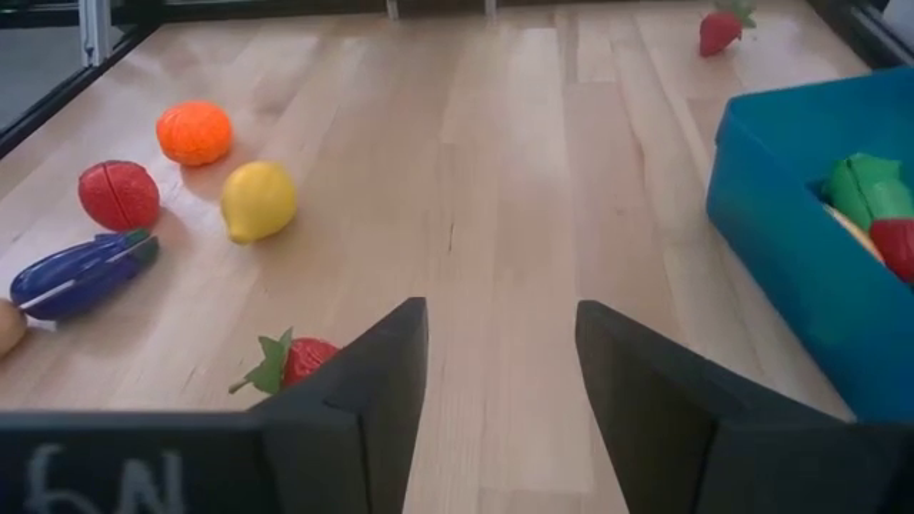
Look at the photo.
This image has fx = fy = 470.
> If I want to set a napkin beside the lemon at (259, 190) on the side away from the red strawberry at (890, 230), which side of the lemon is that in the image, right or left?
Left
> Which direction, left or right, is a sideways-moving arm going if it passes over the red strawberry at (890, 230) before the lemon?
Left
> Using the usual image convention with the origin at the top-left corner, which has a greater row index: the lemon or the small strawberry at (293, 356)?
The small strawberry
